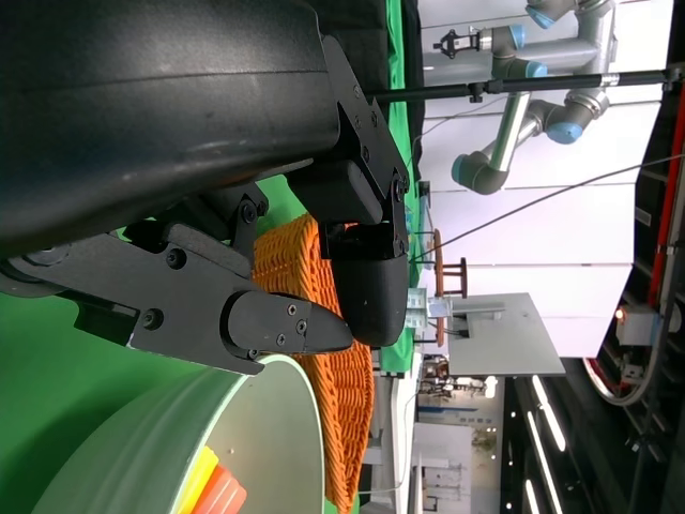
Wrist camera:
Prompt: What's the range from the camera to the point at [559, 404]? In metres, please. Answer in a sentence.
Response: The estimated depth of the point at [559, 404] from the camera is 5.722 metres.

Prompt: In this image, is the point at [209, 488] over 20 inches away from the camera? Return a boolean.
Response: False

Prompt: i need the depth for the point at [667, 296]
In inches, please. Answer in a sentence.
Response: The point at [667, 296] appears at a camera distance of 159.2 inches.

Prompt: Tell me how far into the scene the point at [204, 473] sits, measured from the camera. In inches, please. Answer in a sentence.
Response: From the lens, the point at [204, 473] is about 9.7 inches away.

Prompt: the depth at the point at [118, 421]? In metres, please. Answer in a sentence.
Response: The point at [118, 421] appears at a camera distance of 0.182 metres.

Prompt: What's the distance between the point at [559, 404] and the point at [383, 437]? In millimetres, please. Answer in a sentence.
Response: The straight-line distance between the point at [559, 404] and the point at [383, 437] is 5458 millimetres.

